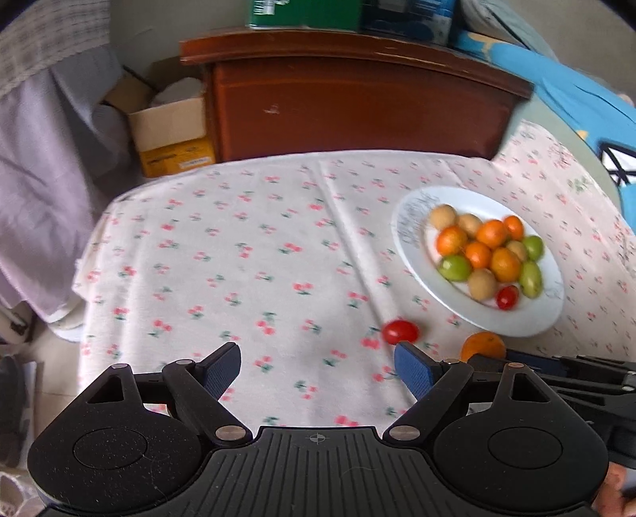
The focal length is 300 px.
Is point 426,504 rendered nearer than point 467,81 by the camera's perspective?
Yes

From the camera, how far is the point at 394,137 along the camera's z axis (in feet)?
1.221

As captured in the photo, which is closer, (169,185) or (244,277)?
(244,277)

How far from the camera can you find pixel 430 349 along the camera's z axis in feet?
0.690

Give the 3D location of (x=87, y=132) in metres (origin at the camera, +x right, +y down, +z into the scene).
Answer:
(-0.341, -0.209, 0.298)

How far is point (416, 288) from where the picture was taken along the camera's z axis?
0.245 metres

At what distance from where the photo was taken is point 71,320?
0.454m

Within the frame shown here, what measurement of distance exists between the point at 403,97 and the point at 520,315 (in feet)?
0.965

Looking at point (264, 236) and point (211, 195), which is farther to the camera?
point (211, 195)

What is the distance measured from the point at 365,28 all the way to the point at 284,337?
578 mm

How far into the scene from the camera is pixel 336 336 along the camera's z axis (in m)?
0.213

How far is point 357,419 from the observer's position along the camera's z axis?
0.173 metres

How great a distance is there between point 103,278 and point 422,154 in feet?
1.419

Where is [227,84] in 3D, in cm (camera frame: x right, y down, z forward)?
(-10.1, -20.9, 26.7)

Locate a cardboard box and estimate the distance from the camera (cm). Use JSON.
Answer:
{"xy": [171, 131], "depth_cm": 39.3}

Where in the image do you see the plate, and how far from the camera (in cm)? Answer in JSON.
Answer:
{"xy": [533, 318], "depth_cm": 21.9}

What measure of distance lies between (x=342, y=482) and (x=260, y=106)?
35.1 centimetres

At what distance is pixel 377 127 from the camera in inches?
13.92

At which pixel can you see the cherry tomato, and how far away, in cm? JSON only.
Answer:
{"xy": [400, 332], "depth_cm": 20.3}

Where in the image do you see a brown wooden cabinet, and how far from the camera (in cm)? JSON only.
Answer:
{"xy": [350, 115], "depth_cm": 33.4}

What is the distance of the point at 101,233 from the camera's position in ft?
0.980
